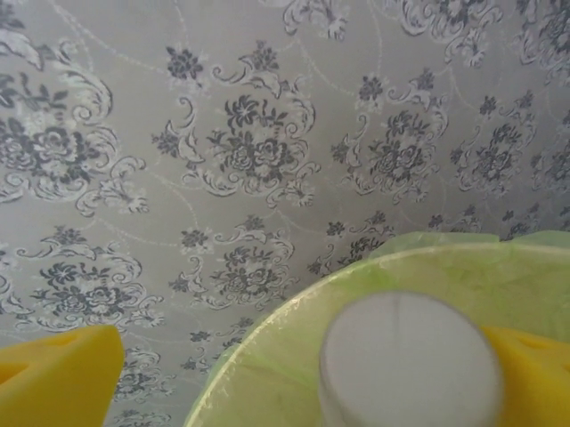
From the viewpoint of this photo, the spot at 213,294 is 21.3 cm away.
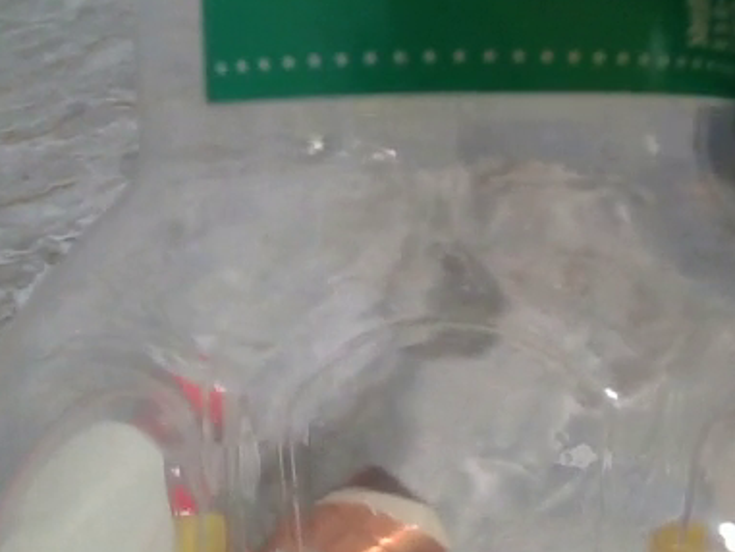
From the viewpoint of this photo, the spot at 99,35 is 52.6 cm away.
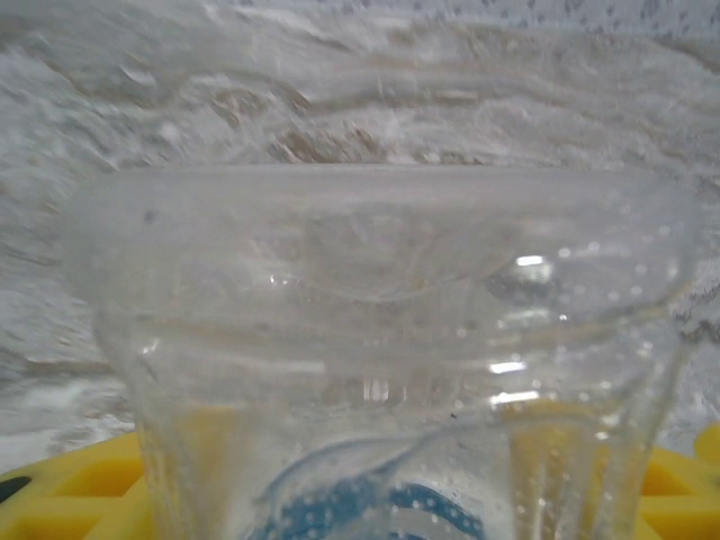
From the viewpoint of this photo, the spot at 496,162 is 45.4 cm away.
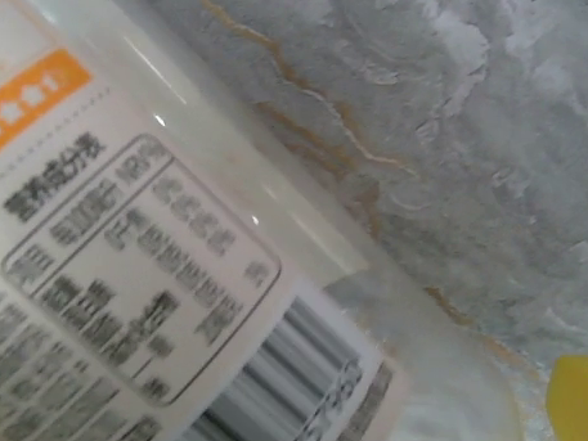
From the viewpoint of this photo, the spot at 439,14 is 9.0 cm away.
